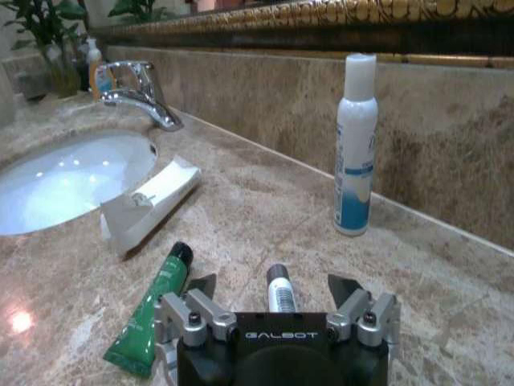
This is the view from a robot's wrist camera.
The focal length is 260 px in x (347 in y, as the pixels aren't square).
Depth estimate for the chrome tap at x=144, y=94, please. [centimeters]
62.4
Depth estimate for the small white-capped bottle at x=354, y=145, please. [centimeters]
25.5
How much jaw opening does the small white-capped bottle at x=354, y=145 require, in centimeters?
3.6
